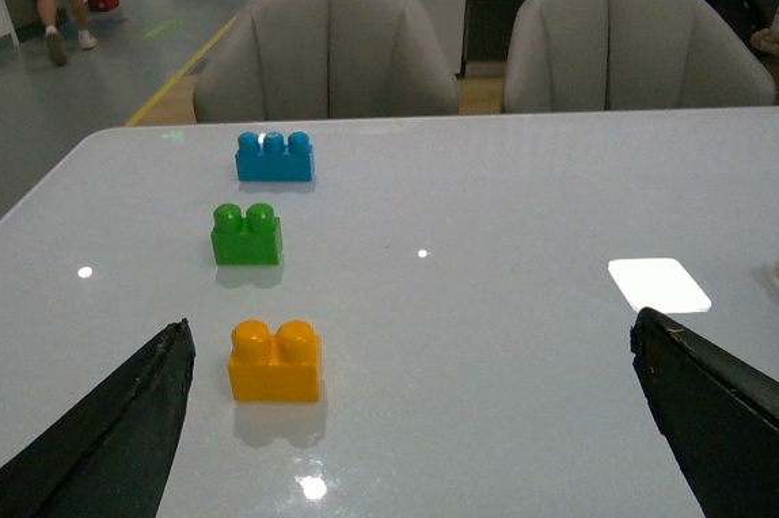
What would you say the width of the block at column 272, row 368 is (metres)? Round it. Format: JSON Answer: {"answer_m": 0.07}
